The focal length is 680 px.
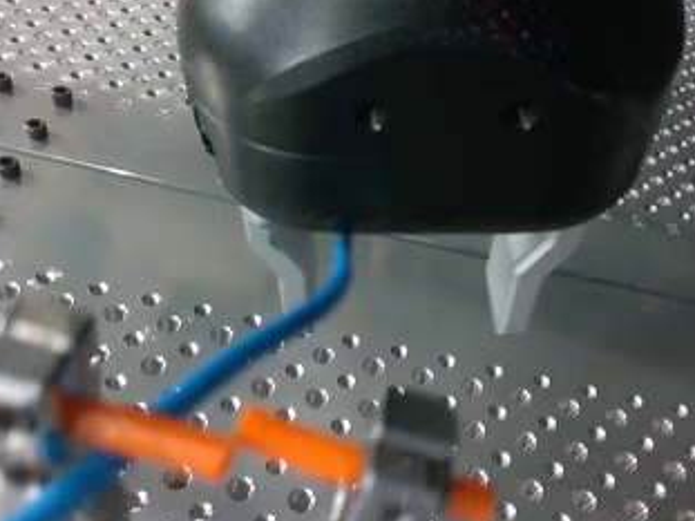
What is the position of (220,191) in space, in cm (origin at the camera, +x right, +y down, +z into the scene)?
(-6.0, -3.2, 32.0)

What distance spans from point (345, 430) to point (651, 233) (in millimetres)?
220

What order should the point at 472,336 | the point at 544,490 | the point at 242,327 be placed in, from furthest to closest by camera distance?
the point at 472,336, the point at 242,327, the point at 544,490

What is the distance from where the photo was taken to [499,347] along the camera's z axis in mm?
285

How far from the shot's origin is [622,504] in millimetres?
243

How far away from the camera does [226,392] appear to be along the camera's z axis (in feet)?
0.795

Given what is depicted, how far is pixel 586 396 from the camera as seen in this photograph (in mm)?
276

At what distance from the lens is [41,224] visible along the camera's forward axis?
0.923 feet

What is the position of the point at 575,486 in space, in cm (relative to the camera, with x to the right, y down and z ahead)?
(8.2, 8.2, 24.4)

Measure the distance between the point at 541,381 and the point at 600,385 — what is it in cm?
2.4

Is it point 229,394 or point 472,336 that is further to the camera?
point 472,336

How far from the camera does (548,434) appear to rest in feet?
0.847

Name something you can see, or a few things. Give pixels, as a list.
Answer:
- blue cable [253, 345]

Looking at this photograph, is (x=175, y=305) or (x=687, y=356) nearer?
(x=175, y=305)

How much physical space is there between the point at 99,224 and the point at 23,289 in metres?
0.044

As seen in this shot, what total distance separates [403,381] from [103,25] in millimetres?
284

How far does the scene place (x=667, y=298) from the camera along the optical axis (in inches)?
13.04

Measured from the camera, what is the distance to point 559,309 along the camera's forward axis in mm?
310
